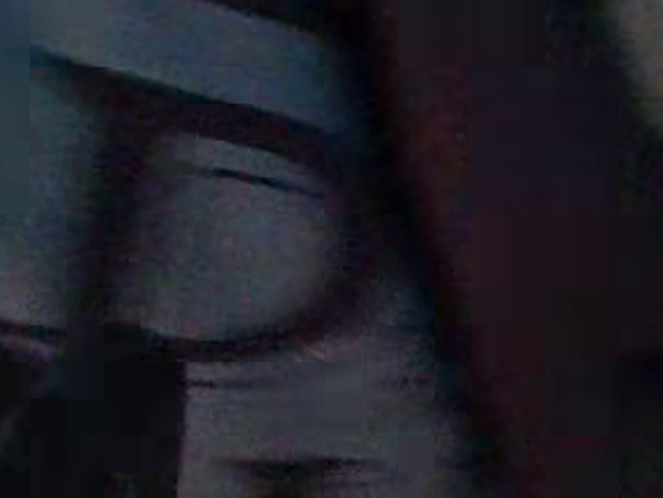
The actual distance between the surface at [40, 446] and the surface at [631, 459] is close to 0.06 metres.
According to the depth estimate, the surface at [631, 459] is 0.09 metres from the camera.
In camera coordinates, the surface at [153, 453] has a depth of 0.08 metres.
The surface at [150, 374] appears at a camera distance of 0.08 metres.
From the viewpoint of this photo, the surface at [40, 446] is 0.07 metres away.
